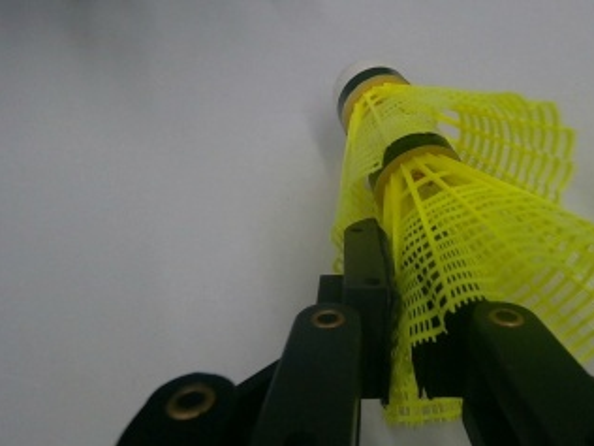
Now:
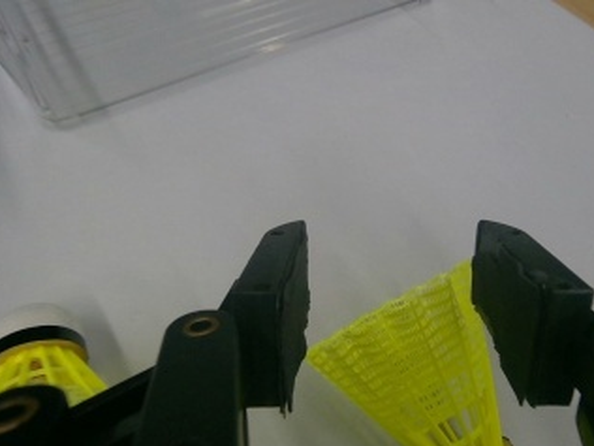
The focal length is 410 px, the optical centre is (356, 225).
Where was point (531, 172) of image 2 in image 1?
out of view
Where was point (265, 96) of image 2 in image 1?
out of view
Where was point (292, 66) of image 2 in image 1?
out of view
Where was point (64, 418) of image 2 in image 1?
on the gripper
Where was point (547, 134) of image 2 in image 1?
out of view
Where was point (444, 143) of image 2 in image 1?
out of view
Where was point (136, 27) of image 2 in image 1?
out of view
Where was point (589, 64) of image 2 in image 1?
out of view
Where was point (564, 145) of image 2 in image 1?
out of view
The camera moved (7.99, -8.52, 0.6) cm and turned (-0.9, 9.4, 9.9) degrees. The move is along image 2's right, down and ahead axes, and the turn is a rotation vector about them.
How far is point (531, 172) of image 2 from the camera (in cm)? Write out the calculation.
Same point in image 1: out of view, so can't triangulate
Estimated depth ~ 21.5 cm
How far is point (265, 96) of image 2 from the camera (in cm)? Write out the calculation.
Same point in image 1: out of view, so can't triangulate
Estimated depth ~ 22.3 cm
